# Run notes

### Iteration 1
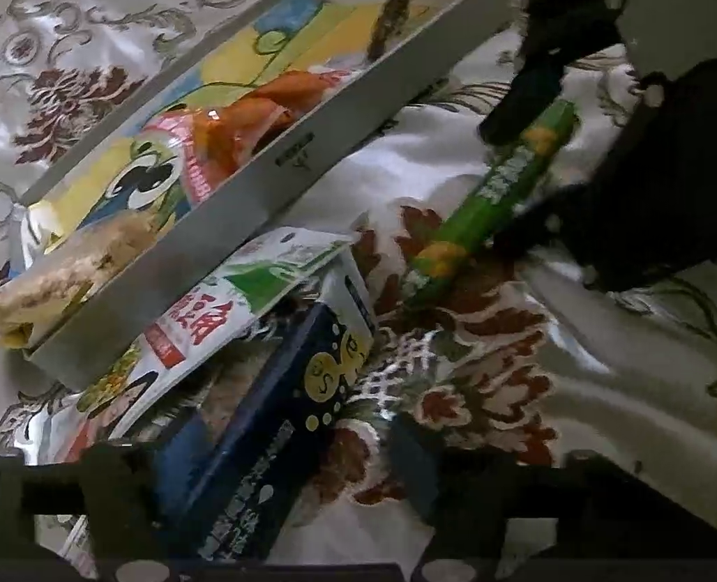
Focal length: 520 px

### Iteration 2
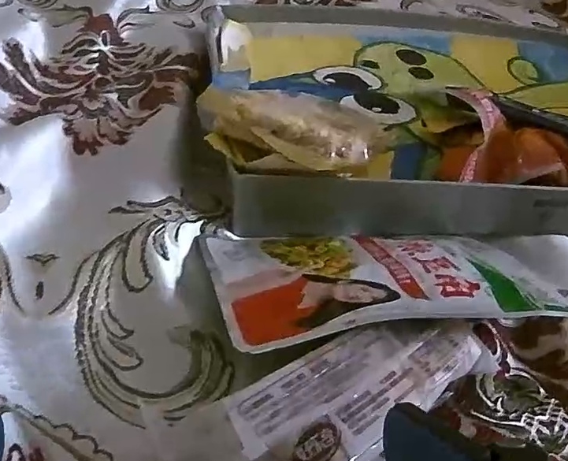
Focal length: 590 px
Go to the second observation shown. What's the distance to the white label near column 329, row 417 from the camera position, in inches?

6.7 inches.

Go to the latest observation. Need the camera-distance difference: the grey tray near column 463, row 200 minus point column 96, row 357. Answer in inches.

Looks like 3.2 inches.

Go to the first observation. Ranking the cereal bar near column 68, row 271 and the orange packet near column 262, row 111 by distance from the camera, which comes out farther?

Farther: the orange packet

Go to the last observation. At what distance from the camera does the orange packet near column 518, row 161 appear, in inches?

11.7 inches or so.

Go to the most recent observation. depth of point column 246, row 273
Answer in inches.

The depth is 9.1 inches.

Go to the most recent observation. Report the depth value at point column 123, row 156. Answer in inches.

Its depth is about 11.2 inches.

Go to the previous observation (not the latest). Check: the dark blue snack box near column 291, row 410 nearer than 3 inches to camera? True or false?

False

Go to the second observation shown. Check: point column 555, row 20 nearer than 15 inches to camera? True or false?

False

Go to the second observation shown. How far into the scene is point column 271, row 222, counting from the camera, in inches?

That's 11.1 inches.

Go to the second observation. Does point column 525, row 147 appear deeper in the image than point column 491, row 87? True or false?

False

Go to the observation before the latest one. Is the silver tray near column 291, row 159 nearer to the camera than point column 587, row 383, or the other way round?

point column 587, row 383

